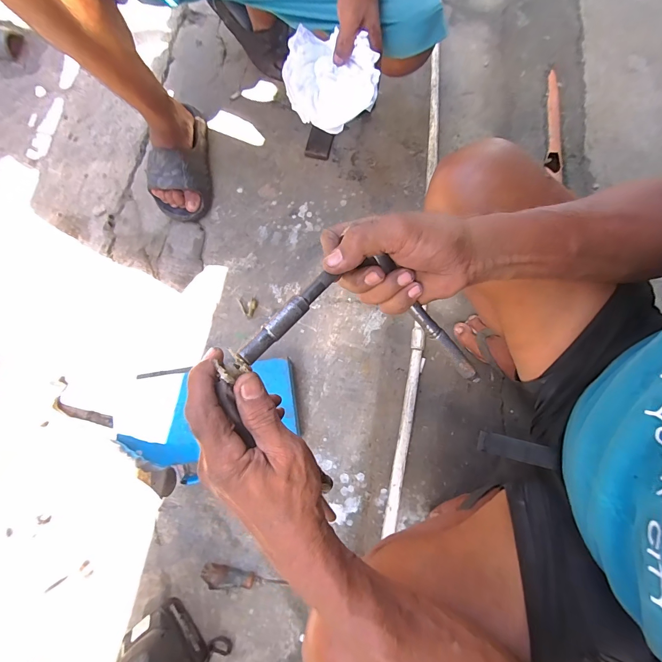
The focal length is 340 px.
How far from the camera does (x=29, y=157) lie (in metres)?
0.78

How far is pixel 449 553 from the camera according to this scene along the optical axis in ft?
1.07

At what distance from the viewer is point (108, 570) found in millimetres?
586

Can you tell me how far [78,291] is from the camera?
70.1 centimetres

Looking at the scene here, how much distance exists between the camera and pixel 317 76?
487mm

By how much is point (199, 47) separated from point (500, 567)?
1131 mm

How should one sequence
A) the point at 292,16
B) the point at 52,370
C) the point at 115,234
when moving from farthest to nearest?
the point at 115,234 > the point at 52,370 > the point at 292,16

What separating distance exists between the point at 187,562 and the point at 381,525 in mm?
334

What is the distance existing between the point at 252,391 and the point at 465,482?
51.2 centimetres

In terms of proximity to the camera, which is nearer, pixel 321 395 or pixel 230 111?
pixel 321 395

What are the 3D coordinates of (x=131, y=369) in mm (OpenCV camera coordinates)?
(-368, 71, 658)

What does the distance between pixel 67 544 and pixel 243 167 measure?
770mm

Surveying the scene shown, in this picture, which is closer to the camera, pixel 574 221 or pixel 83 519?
pixel 574 221

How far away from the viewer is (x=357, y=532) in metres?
0.59

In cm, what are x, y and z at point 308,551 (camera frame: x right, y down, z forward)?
(-1.4, 15.3, 23.9)

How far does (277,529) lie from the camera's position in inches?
9.41

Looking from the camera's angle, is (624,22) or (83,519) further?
(624,22)

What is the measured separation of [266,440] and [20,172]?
90.6cm

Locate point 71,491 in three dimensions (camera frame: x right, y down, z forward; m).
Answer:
(-0.437, 0.273, 0.607)

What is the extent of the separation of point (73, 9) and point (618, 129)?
1.01 m

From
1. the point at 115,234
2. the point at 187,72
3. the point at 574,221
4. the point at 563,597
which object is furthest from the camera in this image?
the point at 187,72

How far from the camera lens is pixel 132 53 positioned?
550mm

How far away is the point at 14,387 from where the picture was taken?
25.49 inches
